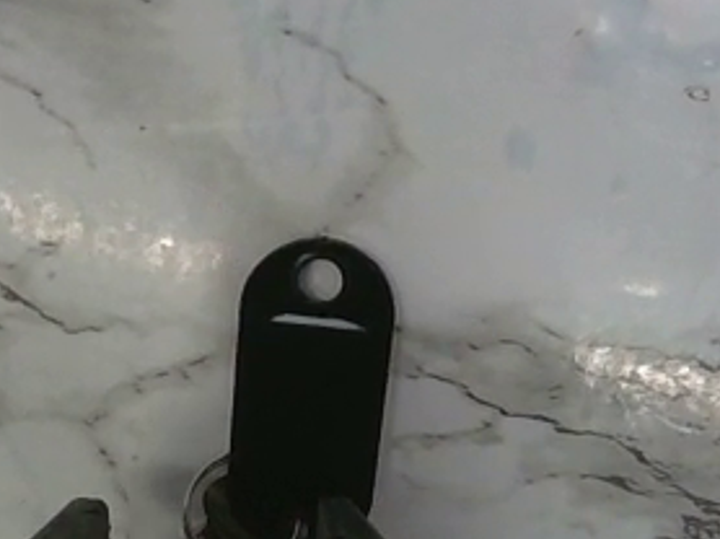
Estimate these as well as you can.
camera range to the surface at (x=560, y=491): 15.1 centimeters
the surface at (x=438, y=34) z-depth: 13.6 centimeters
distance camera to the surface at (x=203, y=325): 14.9 centimeters
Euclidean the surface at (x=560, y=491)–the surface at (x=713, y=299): 3.5 centimeters
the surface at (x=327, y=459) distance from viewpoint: 15.0 centimeters
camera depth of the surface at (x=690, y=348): 14.4 centimeters
